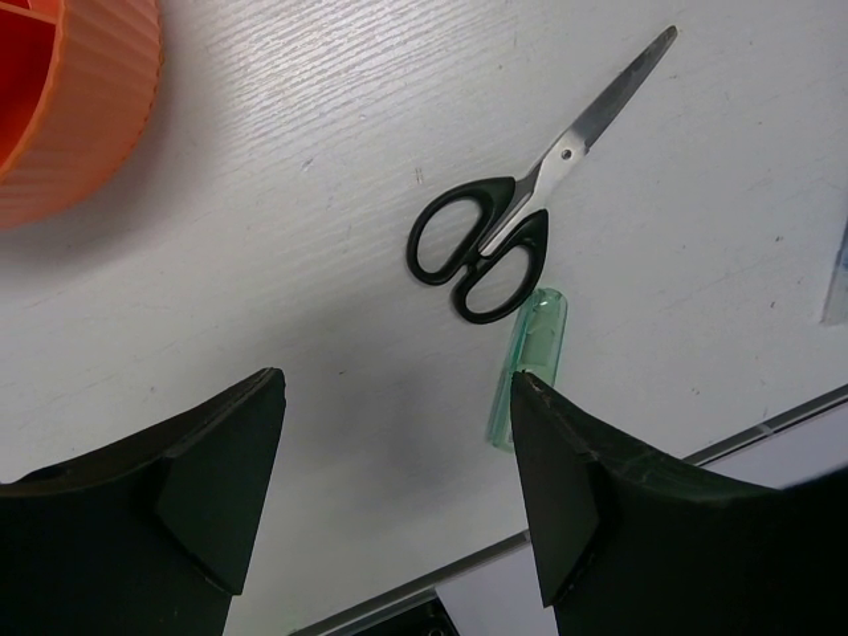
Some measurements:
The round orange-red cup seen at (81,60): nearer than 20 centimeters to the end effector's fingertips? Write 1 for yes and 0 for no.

1

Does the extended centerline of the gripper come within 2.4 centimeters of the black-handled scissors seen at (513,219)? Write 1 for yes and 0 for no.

0

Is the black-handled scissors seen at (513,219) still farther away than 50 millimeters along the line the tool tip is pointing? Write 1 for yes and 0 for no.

1

